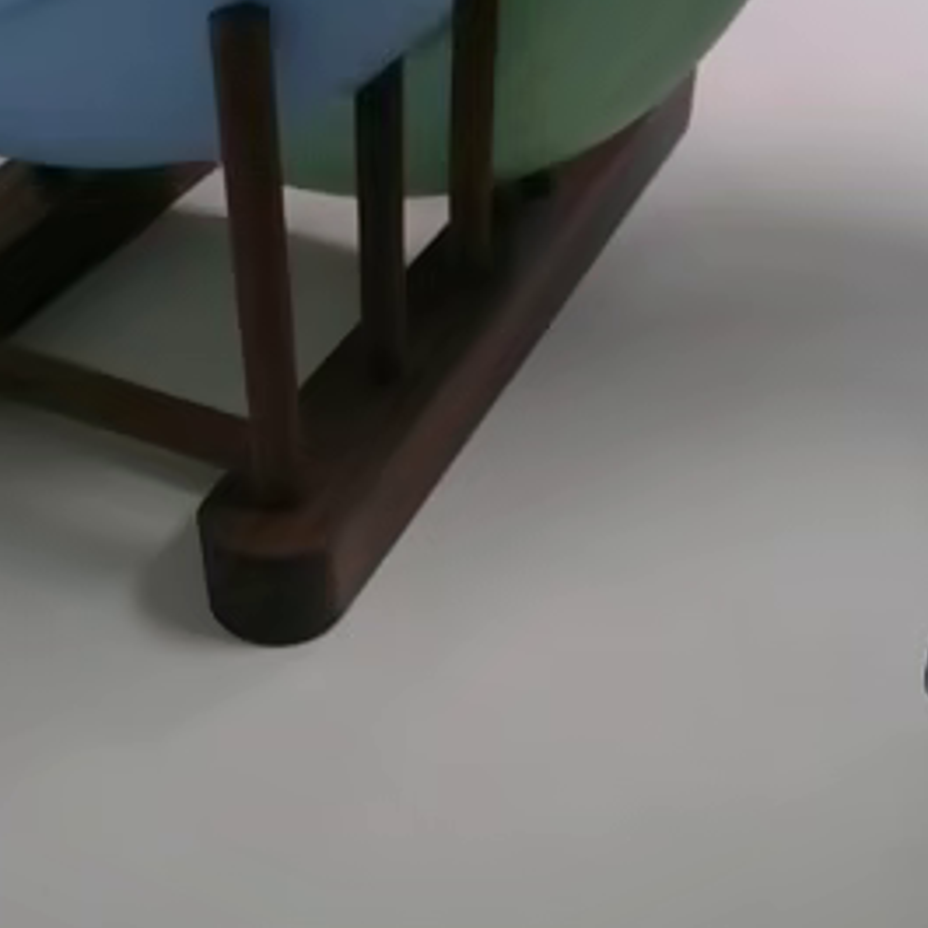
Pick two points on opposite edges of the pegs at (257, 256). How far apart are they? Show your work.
True size ~ 7.3 cm
Edge pixels: (238, 1), (277, 504)
Apparent size = sqrt((277 - 238)**2 + (504 - 1)**2) = 505 px
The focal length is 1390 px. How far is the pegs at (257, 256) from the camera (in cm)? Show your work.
Distance = focal length * true size / apparent size = 1390 * 7.3 / 505 = 20.1 cm
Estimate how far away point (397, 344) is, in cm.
23.6
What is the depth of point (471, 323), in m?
0.250
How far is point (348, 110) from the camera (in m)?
0.241
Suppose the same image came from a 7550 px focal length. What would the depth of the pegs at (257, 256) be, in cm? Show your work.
Distance = focal length * true size / apparent size = 7550 * 7.3 / 505 = 109.1 cm
